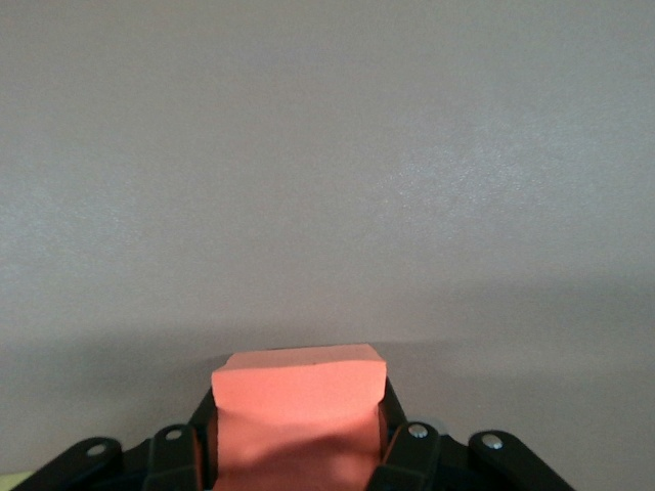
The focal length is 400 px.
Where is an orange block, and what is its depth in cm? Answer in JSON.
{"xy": [299, 419], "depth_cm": 13.2}
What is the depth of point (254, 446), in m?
0.132
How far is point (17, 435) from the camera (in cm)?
19.6
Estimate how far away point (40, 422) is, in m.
0.197
